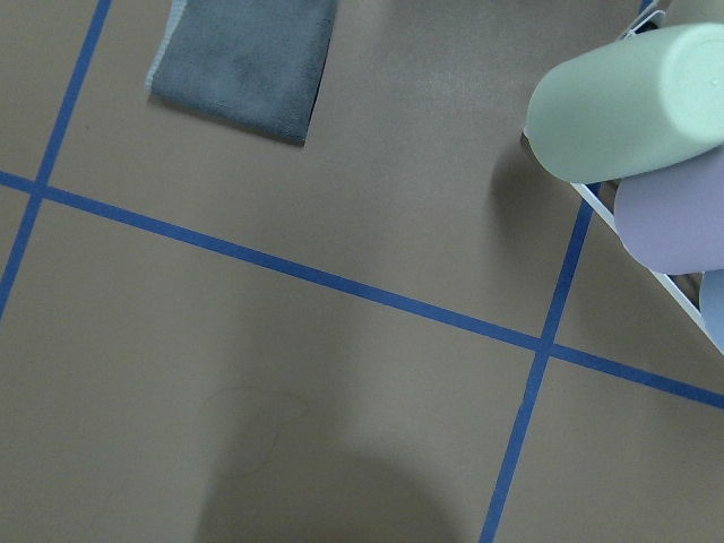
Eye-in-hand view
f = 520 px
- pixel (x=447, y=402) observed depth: 38.2cm
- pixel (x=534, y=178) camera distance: 38.7cm
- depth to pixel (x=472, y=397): 38.2cm
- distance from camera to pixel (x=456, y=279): 38.6cm
